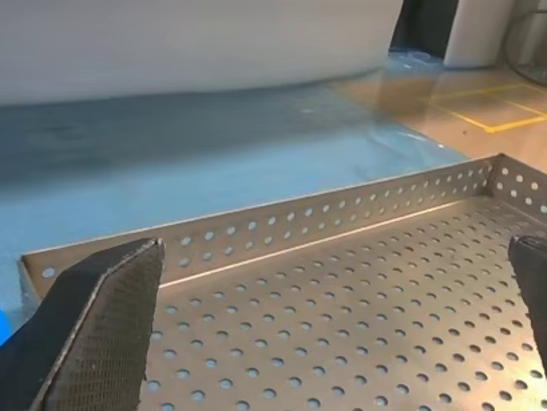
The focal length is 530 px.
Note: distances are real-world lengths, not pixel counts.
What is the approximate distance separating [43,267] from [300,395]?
14.9 centimetres

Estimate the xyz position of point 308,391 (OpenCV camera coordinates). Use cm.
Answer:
(1.7, 9.2, 25.8)

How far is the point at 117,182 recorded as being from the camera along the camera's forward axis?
41.6 cm

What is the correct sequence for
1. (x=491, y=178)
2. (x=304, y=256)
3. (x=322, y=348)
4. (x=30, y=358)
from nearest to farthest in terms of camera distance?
(x=30, y=358), (x=322, y=348), (x=304, y=256), (x=491, y=178)

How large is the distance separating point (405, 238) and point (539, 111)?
0.516m

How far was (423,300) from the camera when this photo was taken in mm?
336

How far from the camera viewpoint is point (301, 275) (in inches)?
13.58

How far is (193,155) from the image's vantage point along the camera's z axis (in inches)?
18.98

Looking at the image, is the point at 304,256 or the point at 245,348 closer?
the point at 245,348

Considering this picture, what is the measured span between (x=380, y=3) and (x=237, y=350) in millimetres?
629

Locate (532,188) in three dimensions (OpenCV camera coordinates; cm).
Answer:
(22.8, -1.5, 45.5)

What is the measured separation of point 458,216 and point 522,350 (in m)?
0.160

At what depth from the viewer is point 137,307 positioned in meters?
0.090

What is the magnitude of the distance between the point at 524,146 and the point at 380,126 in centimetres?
18.1

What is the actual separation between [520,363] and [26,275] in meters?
0.270

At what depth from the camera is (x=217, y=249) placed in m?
0.334

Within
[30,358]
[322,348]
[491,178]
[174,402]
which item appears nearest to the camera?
[30,358]

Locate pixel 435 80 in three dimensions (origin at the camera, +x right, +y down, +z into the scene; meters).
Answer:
(0.265, -0.204, 0.853)

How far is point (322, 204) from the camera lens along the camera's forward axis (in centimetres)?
37.7

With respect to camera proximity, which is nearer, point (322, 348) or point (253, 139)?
point (322, 348)

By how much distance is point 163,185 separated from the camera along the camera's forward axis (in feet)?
1.381

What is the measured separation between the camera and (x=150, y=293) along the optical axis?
0.319 ft

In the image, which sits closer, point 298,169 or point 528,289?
point 528,289
